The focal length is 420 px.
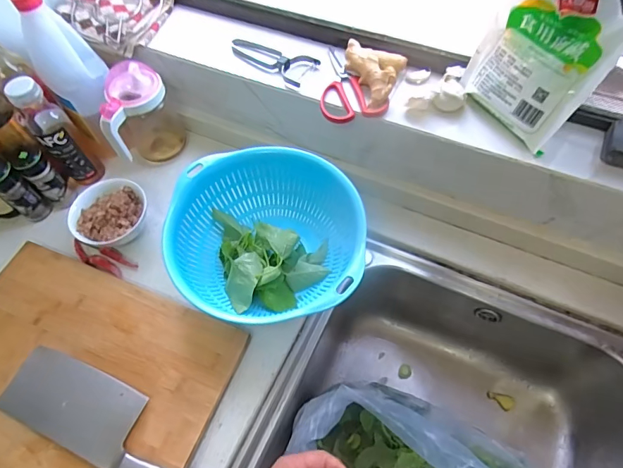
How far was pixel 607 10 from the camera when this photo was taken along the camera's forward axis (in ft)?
1.345

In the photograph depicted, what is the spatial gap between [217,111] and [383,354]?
50.3cm

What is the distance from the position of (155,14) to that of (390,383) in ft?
2.343

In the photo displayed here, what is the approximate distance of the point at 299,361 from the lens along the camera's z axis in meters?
0.565

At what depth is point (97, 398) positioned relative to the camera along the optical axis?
0.507 meters

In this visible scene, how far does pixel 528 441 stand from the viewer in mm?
664

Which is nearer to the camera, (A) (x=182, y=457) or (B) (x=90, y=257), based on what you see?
(A) (x=182, y=457)

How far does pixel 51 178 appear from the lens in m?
0.639

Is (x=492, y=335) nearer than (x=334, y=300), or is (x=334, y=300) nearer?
(x=334, y=300)

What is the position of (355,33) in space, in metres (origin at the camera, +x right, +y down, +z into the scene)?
(0.063, -0.289, 0.606)

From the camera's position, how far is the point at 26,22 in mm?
574

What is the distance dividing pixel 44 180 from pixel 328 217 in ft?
1.415

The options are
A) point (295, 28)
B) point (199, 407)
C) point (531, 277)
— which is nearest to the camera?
point (199, 407)

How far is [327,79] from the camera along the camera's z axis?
1.916ft

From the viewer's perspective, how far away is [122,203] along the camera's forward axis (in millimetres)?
617

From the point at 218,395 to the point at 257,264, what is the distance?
16.7 centimetres

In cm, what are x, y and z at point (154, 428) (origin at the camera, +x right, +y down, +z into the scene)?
(-18.2, 22.7, 48.9)

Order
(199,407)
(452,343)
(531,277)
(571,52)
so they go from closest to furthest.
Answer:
1. (571,52)
2. (199,407)
3. (531,277)
4. (452,343)

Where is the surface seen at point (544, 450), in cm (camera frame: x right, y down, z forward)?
(36.1, 33.5, 65.2)

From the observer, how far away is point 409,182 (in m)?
0.613

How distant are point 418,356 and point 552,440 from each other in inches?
9.09

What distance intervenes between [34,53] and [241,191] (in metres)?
0.361

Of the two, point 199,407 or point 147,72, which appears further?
point 147,72
